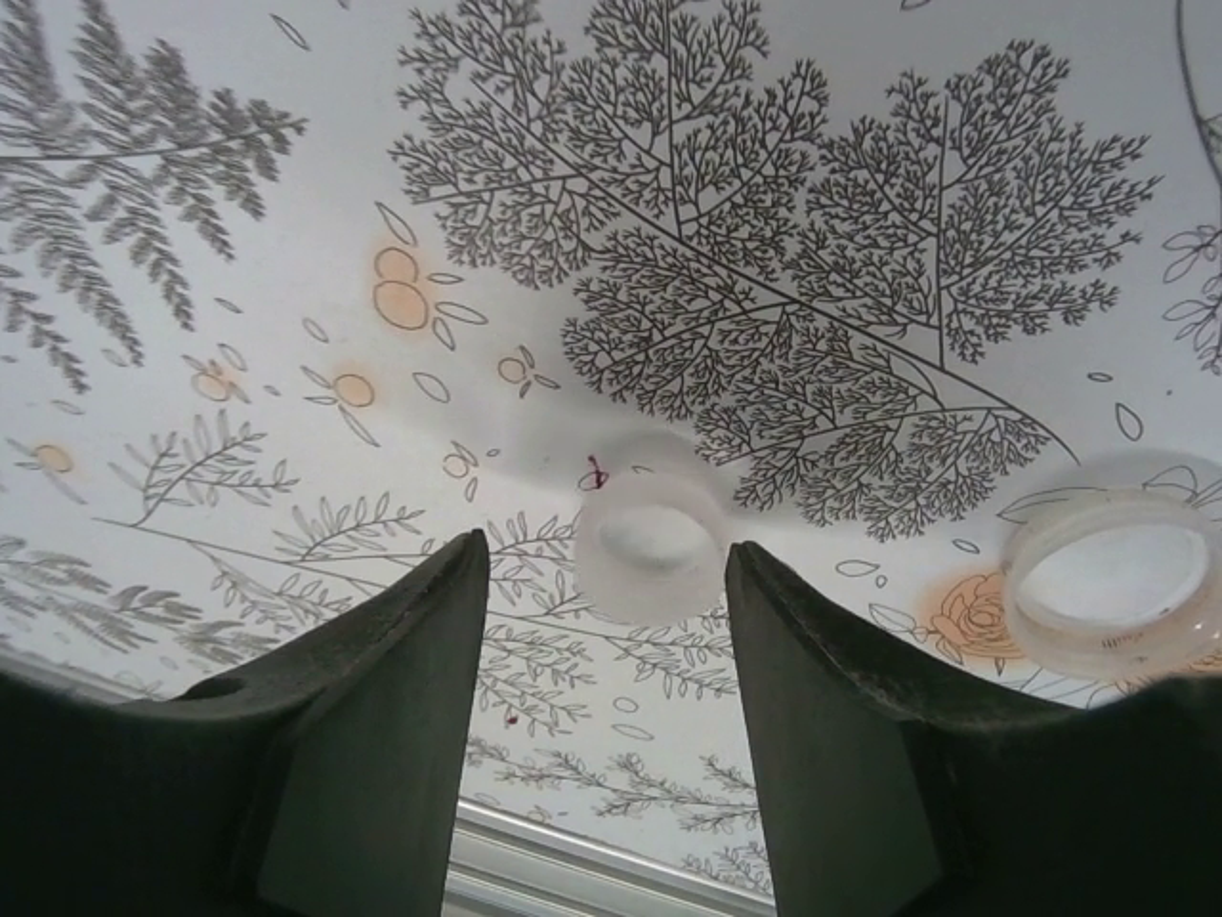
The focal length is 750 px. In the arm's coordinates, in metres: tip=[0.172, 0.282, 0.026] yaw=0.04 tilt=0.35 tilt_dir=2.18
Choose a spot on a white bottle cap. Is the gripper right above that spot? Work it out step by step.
White bottle cap: pixel (650, 545)
Going straight down, the gripper lands at: (621, 504)
Error right in the image ~ 0.007 m
Error up in the image ~ -0.010 m
Image right, in the arm's axes = (cos(yaw), sin(yaw)) = (cos(0.04), sin(0.04)) = (0.999, 0.040)
Image up, in the arm's axes = (-sin(yaw), cos(yaw)) = (-0.040, 0.999)
Move = error right * image right + error up * image up = 0.007 * (0.999, 0.040) + (-0.010) * (-0.040, 0.999) = (0.007, -0.010) m
Goal = tip + move = (0.172, 0.282) + (0.007, -0.010) = (0.179, 0.272) m
Distance to move = sqrt(0.007**2 + (-0.010)**2) = 0.012 m
Lined up (within 0.02 m)? 0.012 < 0.02, so yes
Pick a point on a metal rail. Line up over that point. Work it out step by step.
Metal rail: pixel (573, 860)
Going straight down, the gripper lands at: (621, 504)
Error right in the image ~ -0.016 m
Error up in the image ~ -0.151 m
Image right, in the arm's axes = (cos(yaw), sin(yaw)) = (cos(0.04), sin(0.04)) = (0.999, 0.040)
Image up, in the arm's axes = (-sin(yaw), cos(yaw)) = (-0.040, 0.999)
Move = error right * image right + error up * image up = -0.016 * (0.999, 0.040) + (-0.151) * (-0.040, 0.999) = (-0.010, -0.151) m
Goal = tip + move = (0.172, 0.282) + (-0.010, -0.151) = (0.162, 0.131) m
Distance to move = sqrt((-0.010)**2 + (-0.151)**2) = 0.151 m
Lined up before the move (within 0.02 m)? 0.151 >= 0.02, so no
